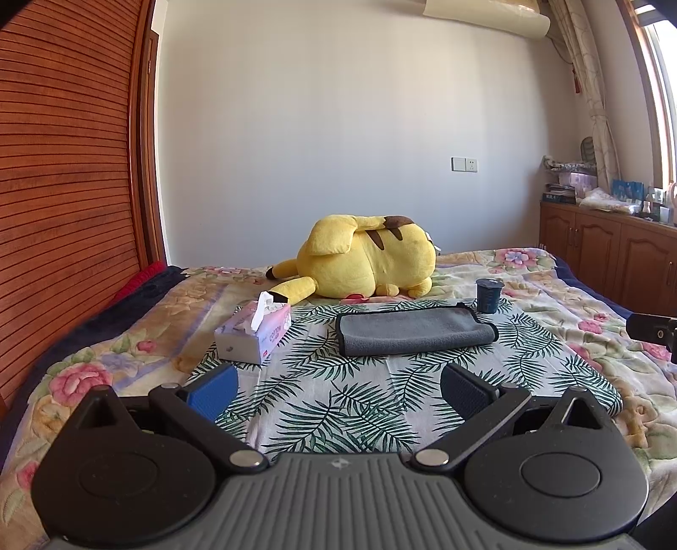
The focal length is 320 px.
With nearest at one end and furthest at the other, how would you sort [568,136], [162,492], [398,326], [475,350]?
[162,492] → [475,350] → [398,326] → [568,136]

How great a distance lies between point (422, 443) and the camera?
313 millimetres

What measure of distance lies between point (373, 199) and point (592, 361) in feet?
4.962

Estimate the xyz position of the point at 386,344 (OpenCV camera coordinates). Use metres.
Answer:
(0.073, 0.086, 0.520)

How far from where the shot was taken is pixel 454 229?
182.7cm

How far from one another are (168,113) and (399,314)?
1938mm

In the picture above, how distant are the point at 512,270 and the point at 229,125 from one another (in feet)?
5.561

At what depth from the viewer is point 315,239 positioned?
30.94 inches

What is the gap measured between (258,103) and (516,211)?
5.691ft

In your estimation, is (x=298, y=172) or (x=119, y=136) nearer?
(x=119, y=136)

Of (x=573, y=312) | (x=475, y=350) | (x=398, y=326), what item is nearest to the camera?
(x=475, y=350)

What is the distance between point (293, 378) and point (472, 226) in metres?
1.716

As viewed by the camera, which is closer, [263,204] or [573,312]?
[573,312]

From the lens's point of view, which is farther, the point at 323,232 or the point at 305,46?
the point at 305,46

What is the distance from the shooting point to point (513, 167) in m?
1.682

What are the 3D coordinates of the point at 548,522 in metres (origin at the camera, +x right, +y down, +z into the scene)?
(0.036, 0.040, 0.035)

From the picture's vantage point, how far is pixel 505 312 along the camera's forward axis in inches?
25.92

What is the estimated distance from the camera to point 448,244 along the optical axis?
1.860 m

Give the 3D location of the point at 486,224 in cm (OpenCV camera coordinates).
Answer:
(91.3, -43.8, 181.0)

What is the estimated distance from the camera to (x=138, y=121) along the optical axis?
734 mm

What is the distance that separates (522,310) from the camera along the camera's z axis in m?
0.666

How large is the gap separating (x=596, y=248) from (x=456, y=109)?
44.98 inches

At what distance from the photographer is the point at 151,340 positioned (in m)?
0.569
